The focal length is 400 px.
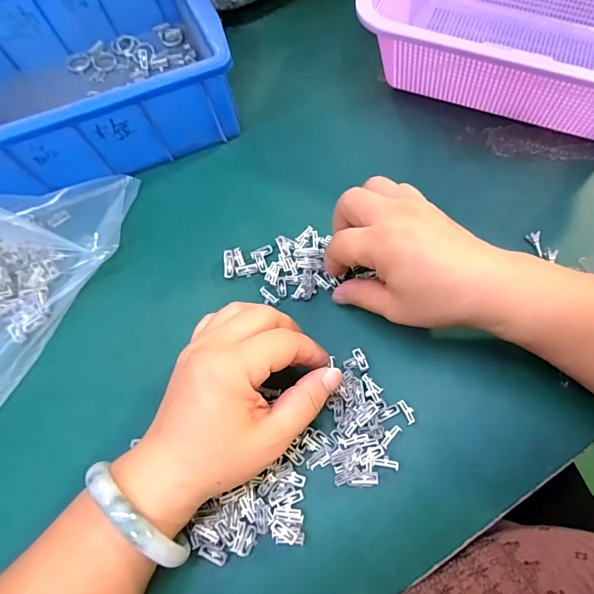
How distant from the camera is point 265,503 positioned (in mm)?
237

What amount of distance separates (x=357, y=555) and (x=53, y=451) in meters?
0.21

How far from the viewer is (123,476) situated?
20.4 cm

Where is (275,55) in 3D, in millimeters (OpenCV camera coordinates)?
(-15, -231, 414)

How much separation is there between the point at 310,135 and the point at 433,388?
0.782 ft

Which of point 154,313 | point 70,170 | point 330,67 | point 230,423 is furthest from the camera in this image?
point 330,67

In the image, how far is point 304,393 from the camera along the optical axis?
220 mm

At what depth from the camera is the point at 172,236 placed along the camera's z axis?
0.34m

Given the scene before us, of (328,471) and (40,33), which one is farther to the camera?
(40,33)

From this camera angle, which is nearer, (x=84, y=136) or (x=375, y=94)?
(x=84, y=136)

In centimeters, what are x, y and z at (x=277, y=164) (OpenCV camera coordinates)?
(-1.2, -10.9, 35.4)

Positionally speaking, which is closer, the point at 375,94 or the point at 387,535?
the point at 387,535

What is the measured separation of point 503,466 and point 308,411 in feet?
0.43

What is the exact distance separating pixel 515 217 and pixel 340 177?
146 mm

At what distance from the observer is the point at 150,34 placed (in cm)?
42.9

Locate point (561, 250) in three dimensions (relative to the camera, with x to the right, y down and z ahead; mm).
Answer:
(208, -35, 285)

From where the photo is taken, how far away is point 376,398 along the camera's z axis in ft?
0.82

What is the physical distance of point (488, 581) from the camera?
0.604ft

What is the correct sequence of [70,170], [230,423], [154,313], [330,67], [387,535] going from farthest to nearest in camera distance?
1. [330,67]
2. [70,170]
3. [154,313]
4. [387,535]
5. [230,423]

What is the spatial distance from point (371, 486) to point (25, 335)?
0.26 m

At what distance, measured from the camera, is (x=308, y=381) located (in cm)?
22.4

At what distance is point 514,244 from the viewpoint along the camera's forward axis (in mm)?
293

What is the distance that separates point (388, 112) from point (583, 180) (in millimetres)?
177
